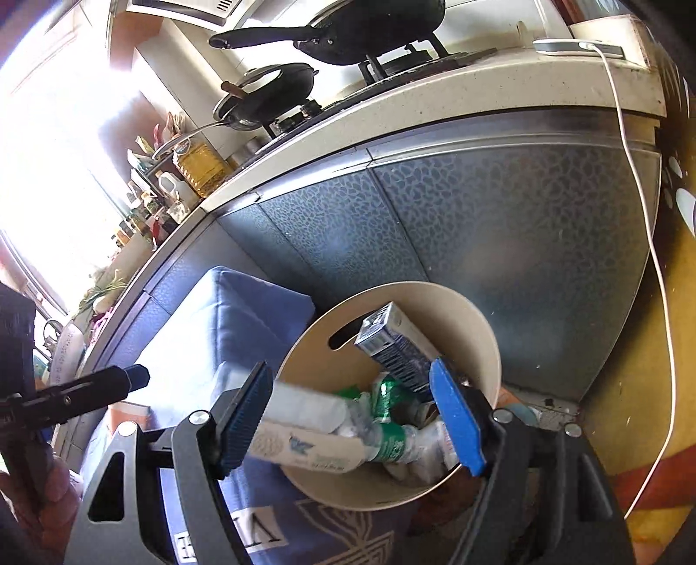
| camera-to-bin seen at (478, 321) distance (m) | 0.181 |
| distance from camera to the green-labelled plastic bottle seen at (386, 439) (m) | 0.204 |
| farther one between the blue carton seen at (391, 343) and the point at (159, 320) | point at (159, 320) |
| the point at (202, 307) camera range (m) | 0.378 |
| distant one of the point at (225, 279), the point at (229, 250) | point at (229, 250) |
| direct distance the point at (229, 250)–the green-labelled plastic bottle seen at (386, 439) (m) | 0.928 |
| the point at (210, 325) range from camera (m) | 0.326 |
| the point at (285, 256) distance to camera (m) | 0.756 |
